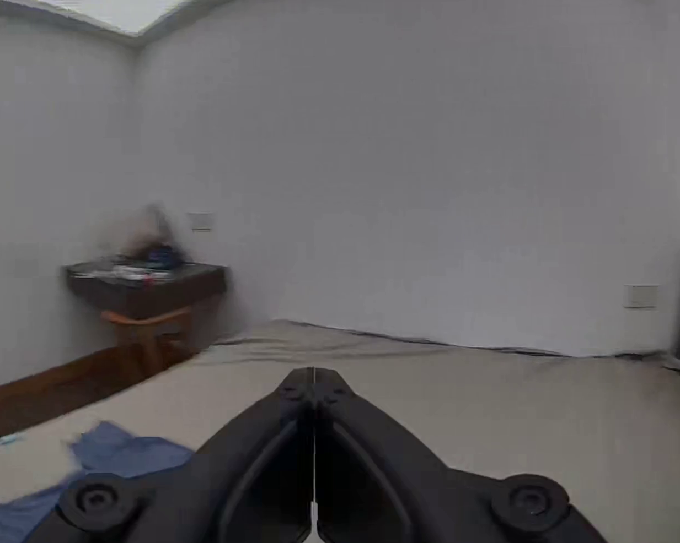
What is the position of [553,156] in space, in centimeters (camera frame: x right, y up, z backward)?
(83.0, 41.8, -97.4)

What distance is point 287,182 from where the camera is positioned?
4.523ft

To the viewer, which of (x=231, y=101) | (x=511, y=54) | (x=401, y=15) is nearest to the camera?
(x=511, y=54)

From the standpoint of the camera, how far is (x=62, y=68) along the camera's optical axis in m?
1.196

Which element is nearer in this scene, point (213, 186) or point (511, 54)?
point (511, 54)

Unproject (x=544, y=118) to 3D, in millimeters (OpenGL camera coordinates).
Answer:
(808, 567, -953)

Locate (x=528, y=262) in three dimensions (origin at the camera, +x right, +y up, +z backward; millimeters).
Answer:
(735, 21, -1087)

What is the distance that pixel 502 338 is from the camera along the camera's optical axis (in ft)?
3.846

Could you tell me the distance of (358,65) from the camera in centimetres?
115.3

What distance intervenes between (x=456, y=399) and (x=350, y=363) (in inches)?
15.78

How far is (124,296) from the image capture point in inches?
43.98

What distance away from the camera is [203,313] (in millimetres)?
1761

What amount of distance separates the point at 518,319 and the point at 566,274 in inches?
10.35

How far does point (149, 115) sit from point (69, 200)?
0.780m

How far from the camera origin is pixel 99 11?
114.2 centimetres

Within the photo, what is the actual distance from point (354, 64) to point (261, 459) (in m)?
1.441

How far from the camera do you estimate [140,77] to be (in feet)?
5.295

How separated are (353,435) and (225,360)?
1138 mm

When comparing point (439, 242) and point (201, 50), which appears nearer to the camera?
point (439, 242)

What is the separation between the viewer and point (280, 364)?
43.21 inches

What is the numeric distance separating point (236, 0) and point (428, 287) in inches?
72.55

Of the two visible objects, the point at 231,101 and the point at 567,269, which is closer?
the point at 567,269

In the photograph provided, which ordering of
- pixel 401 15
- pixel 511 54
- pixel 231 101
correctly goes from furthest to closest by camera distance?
pixel 231 101
pixel 401 15
pixel 511 54
